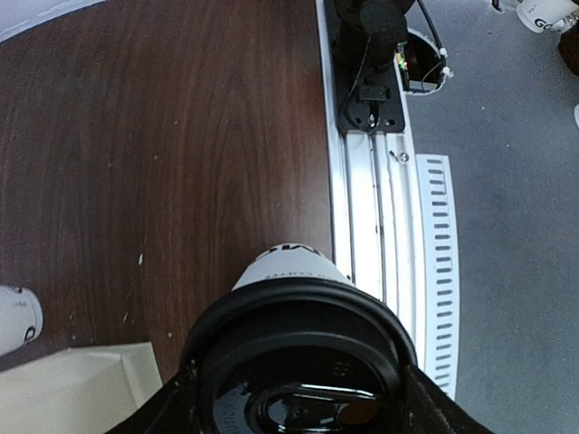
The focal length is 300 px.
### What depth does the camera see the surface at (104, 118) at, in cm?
The camera is 27.8cm from the surface at (104, 118).

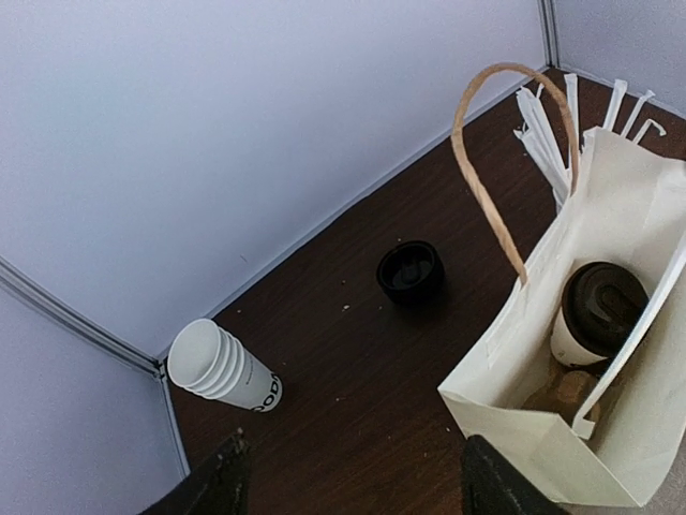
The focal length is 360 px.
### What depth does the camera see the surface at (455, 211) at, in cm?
The camera is 56.3cm from the surface at (455, 211).

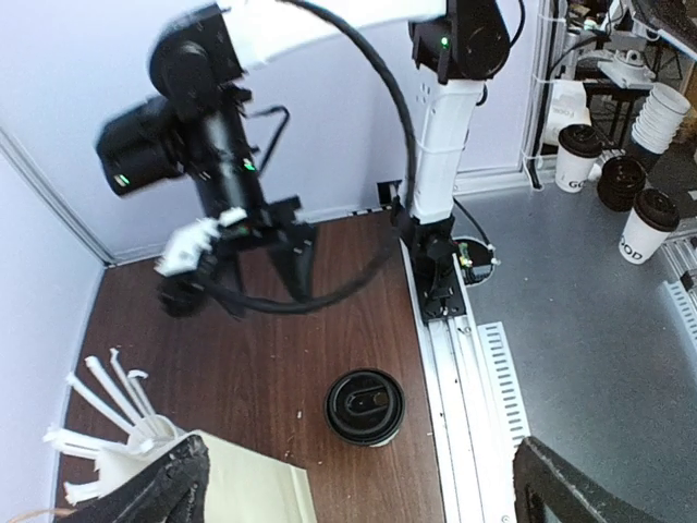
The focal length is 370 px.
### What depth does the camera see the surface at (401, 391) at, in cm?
The camera is 37.9cm from the surface at (401, 391).

